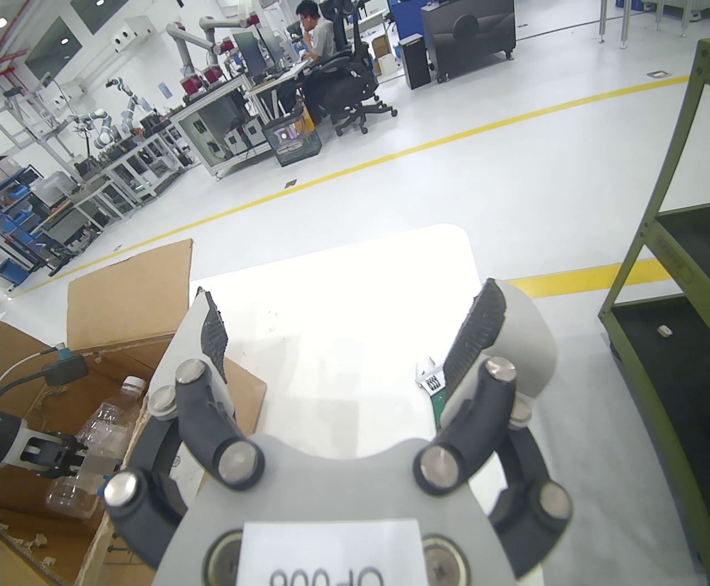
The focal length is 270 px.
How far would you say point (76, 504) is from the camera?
288 mm

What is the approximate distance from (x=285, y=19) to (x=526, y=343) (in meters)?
5.805

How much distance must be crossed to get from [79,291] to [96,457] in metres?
0.270

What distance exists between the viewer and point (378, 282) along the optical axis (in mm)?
459

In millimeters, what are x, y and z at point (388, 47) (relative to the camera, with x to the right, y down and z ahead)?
(598, -3380, 3640)

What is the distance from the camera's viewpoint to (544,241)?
1088 millimetres

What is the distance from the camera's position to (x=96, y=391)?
0.429 meters

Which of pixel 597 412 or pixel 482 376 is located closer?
pixel 482 376

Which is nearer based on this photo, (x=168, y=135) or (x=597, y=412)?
(x=597, y=412)

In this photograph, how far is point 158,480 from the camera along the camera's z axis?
0.216 feet

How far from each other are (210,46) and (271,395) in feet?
13.895

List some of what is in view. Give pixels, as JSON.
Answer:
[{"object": "olive cart", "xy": [659, 327]}]

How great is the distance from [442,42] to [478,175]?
1963 mm

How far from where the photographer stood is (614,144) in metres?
1.269

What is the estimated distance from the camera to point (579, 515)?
1.859 ft

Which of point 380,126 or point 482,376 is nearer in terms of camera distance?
point 482,376

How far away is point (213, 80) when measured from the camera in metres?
3.089

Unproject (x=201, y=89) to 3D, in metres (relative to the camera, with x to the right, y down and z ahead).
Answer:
(-1.720, -2.285, 3.016)
